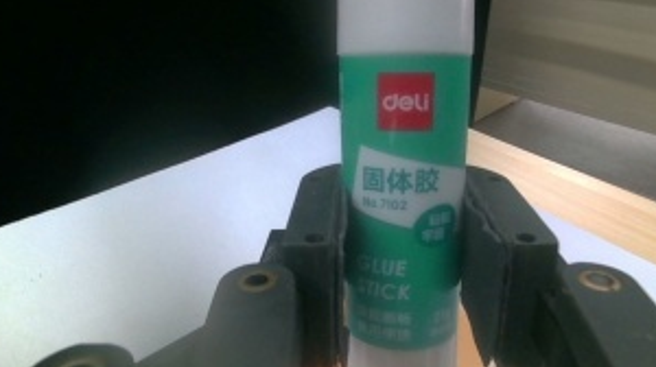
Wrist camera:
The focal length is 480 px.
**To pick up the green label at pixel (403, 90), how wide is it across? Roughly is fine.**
Around 21mm.

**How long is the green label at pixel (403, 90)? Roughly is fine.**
Around 56mm.

